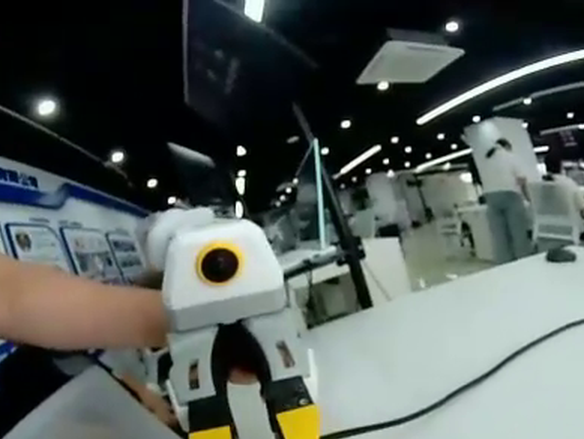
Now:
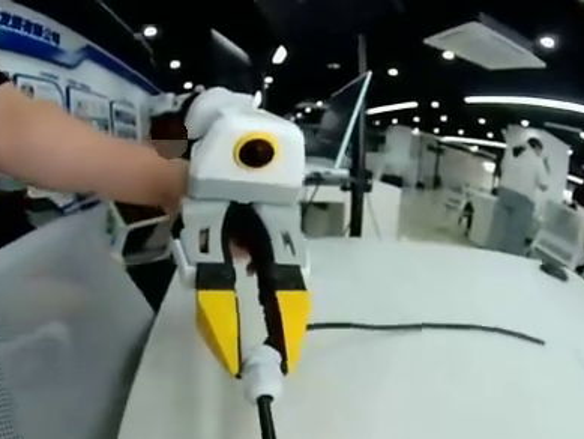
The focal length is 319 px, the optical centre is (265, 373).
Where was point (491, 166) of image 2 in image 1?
[468, 176]
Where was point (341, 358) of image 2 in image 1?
out of view
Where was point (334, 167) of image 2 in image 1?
[320, 247]
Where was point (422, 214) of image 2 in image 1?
[427, 251]
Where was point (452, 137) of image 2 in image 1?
[423, 164]
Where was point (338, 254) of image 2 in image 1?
[353, 336]
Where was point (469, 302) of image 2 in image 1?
[492, 336]
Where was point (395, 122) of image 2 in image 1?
[369, 172]
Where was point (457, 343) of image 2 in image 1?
[490, 388]
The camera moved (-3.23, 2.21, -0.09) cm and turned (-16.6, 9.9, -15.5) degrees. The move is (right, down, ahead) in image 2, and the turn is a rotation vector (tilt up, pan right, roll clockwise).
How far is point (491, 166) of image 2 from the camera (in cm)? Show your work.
Match in image 1: (468, 176)
Lens distortion: too large to triangulate
Depth ~ 330.4 cm
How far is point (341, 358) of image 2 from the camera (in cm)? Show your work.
Match in image 1: out of view, so can't triangulate
Depth ~ 29.9 cm
